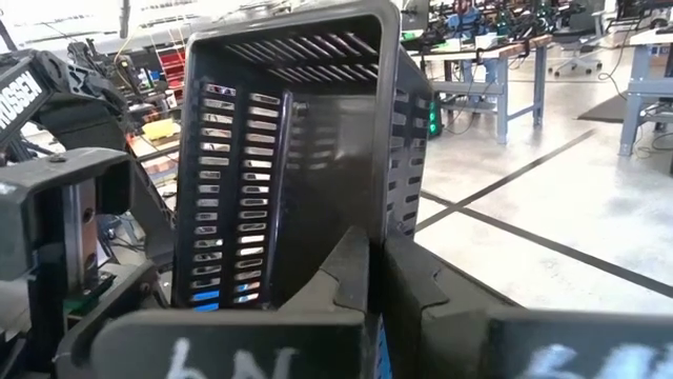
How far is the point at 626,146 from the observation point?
261.3 cm

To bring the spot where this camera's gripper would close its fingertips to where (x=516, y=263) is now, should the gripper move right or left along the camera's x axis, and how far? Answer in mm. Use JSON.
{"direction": "right", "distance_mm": 954}

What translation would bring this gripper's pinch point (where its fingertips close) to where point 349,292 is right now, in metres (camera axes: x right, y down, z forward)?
(-0.008, 0.002, -0.043)

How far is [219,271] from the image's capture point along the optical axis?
0.188 meters

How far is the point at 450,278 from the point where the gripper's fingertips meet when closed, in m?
0.040

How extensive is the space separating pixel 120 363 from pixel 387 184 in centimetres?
7.9

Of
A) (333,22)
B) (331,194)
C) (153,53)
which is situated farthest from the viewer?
(153,53)

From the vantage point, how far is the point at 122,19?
13.081 ft

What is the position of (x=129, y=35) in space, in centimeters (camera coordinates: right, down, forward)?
(-248.3, -182.7, 406.3)

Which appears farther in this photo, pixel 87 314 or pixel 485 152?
pixel 485 152

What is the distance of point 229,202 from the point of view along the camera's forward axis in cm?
19.1

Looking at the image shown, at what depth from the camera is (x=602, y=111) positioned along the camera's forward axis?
349.8 centimetres

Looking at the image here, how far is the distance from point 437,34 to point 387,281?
4224 mm

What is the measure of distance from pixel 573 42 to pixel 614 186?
11.763 feet

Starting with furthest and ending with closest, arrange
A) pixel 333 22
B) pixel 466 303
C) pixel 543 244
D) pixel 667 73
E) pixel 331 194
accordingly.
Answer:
pixel 667 73 > pixel 543 244 > pixel 331 194 > pixel 333 22 > pixel 466 303

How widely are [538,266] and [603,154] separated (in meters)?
1.577

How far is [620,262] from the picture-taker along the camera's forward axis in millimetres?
1654

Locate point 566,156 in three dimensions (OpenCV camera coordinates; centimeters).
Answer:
(189.1, -25.0, 276.5)

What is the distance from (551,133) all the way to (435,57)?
133.8cm

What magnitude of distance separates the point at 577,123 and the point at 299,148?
3975 millimetres

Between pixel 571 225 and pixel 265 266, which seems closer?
pixel 265 266

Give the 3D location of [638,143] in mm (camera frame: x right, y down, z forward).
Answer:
(2431, -345, 2698)

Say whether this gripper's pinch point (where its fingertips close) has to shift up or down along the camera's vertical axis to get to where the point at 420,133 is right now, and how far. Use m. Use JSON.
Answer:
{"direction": "up", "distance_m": 0.041}

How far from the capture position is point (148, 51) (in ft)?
13.679

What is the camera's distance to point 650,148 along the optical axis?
8.521 ft

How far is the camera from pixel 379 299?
0.098 metres

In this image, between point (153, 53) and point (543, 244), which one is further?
point (153, 53)
